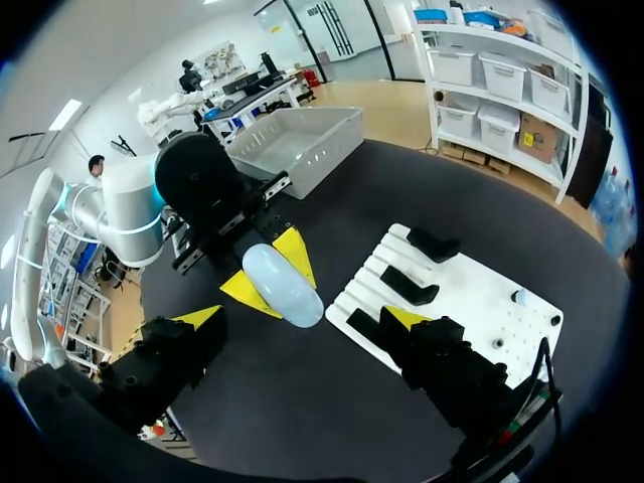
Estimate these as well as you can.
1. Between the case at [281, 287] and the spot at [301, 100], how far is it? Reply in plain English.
Around 381.0 cm.
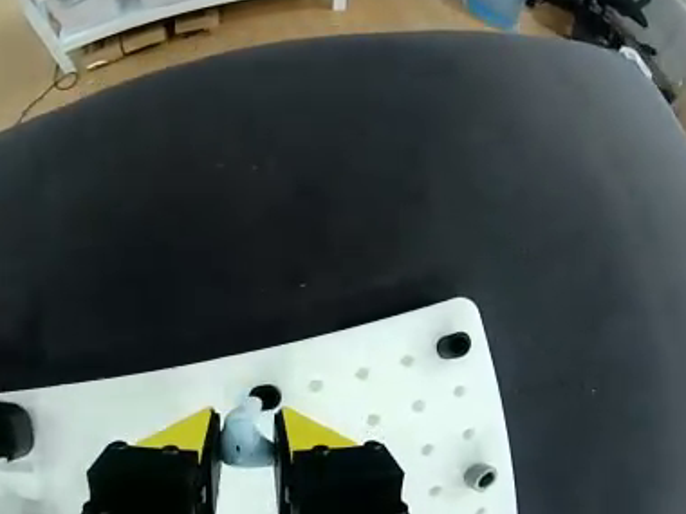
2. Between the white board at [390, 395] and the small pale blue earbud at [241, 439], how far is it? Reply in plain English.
Around 7.6 cm.
